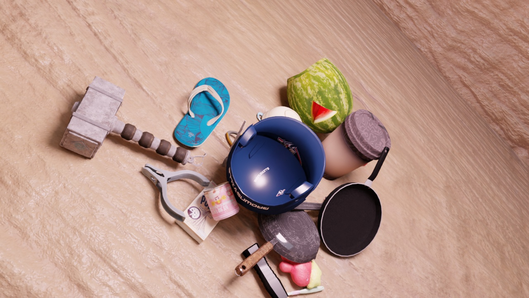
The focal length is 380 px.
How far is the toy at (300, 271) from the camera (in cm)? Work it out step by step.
Endpoints: (279, 268), (321, 273)
Physical size: about 11.3 cm
Size in the image = sqrt((321 - 279)^2 + (273 - 268)^2) = 42 px
Depth = focal length * physical size / size in the image = 380 * 11.3 / 42 = 102.2 cm
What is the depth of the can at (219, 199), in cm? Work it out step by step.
Endpoints: (216, 185), (228, 217)
Physical size: about 8.2 cm
Size in the image = sqrt((228 - 216)^2 + (217 - 185)^2) = 34 px
Depth = focal length * physical size / size in the image = 380 * 8.2 / 34 = 91.6 cm
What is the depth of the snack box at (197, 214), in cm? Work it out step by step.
Endpoints: (203, 191), (175, 222)
Physical size: about 10.3 cm
Size in the image = sqrt((203 - 175)^2 + (222 - 191)^2) = 42 px
Depth = focal length * physical size / size in the image = 380 * 10.3 / 42 = 93.2 cm
